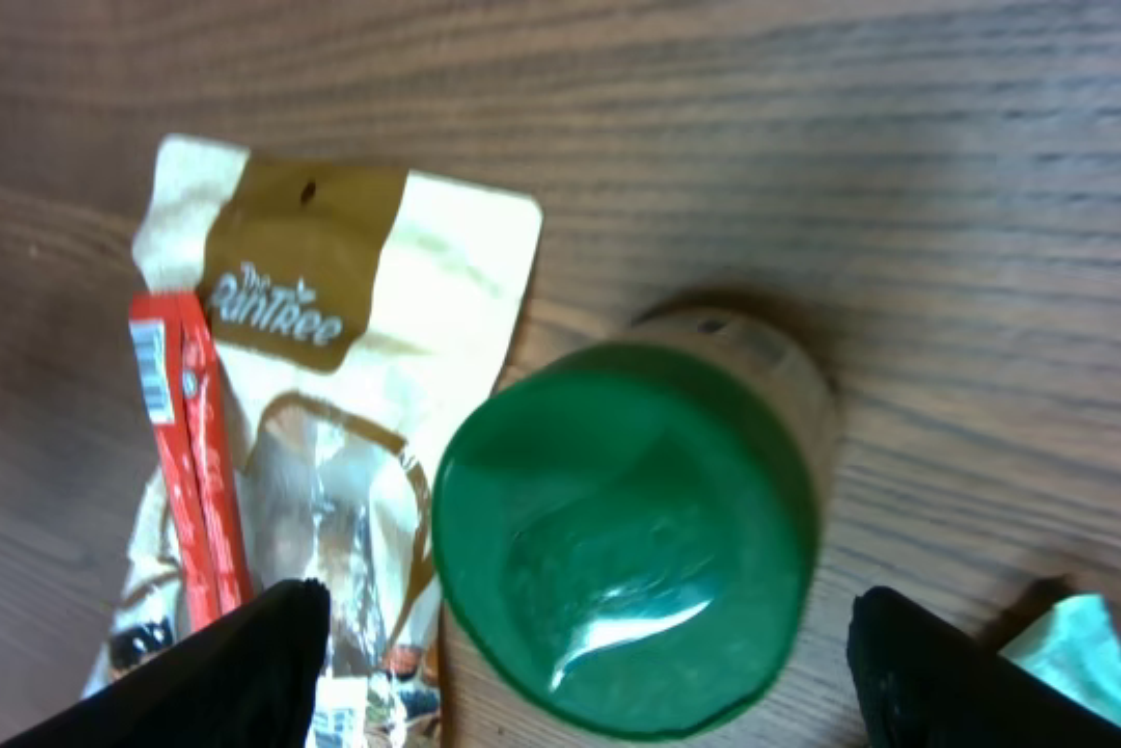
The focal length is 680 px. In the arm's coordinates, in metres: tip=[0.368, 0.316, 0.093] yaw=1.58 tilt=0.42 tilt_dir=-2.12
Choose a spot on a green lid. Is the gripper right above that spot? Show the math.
Green lid: pixel (623, 505)
Going straight down, the gripper lands at: (610, 588)
Error right in the image ≈ 0.001 m
Error up in the image ≈ 0.013 m
Image right, in the arm's axes = (cos(yaw), sin(yaw)) = (cos(1.58), sin(1.58)) = (-0.009, 1.000)
Image up, in the arm's axes = (-sin(yaw), cos(yaw)) = (-1.000, -0.009)
Move = error right × image right + error up × image up = 0.001 × (-0.009, 1.000) + 0.013 × (-1.000, -0.009) = (-0.013, 0.001) m
New position = tip + move = (0.368, 0.316) + (-0.013, 0.001) = (0.355, 0.317) m
Distance to move = √((-0.013)² + 0.001²) = 0.013 m
Lined up (within 0.02 m)? 0.013 < 0.02, so yes
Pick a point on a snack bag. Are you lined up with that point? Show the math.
Snack bag: pixel (356, 266)
Going straight down, the gripper lands at: (610, 588)
Error right in the image ≈ -0.109 m
Error up in the image ≈ 0.042 m
Image right, in the arm's axes = (cos(yaw), sin(yaw)) = (cos(1.58), sin(1.58)) = (-0.009, 1.000)
Image up, in the arm's axes = (-sin(yaw), cos(yaw)) = (-1.000, -0.009)
Move = error right × image right + error up × image up = -0.109 × (-0.009, 1.000) + 0.042 × (-1.000, -0.009) = (-0.041, -0.109) m
New position = tip + move = (0.368, 0.316) + (-0.041, -0.109) = (0.327, 0.207) m
Distance to move = √((-0.041)² + (-0.109)²) = 0.116 m
Lined up (within 0.02 m)? 0.116 ≥ 0.02, so no
